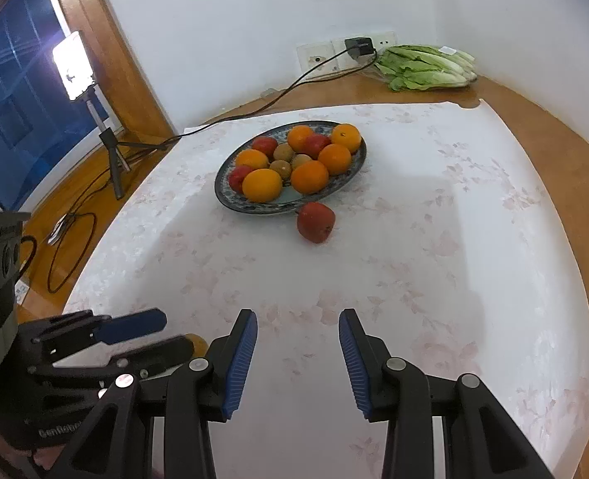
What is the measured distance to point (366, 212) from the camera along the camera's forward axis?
0.22m

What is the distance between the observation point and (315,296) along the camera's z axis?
0.19 m

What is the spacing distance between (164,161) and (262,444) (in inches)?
19.10

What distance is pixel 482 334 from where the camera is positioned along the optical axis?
12.9 cm

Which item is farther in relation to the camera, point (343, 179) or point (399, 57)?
point (399, 57)

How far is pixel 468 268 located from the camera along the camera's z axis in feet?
0.53

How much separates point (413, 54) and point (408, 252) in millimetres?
432

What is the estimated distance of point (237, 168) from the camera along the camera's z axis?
0.27m

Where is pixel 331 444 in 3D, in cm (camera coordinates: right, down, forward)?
(2.2, 12.3, 11.7)

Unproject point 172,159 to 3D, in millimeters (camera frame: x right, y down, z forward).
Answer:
(-232, -155, 432)

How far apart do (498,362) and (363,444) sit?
0.333 feet

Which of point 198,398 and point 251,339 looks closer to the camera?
point 198,398

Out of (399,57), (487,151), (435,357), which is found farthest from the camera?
(399,57)

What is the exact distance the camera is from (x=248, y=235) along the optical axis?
9.62 inches

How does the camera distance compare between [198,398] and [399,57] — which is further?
[399,57]

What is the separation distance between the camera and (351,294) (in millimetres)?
179

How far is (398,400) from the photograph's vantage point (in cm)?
6.0

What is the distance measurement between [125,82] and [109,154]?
0.533ft

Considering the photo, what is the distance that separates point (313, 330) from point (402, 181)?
16.7cm

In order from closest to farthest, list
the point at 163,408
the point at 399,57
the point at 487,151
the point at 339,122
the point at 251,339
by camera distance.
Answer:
the point at 163,408
the point at 251,339
the point at 487,151
the point at 339,122
the point at 399,57

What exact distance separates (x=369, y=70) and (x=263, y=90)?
24.7 centimetres

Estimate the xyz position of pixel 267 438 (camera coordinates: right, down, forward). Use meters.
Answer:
(-0.018, 0.127, 0.128)

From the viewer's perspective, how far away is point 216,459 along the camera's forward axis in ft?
0.40
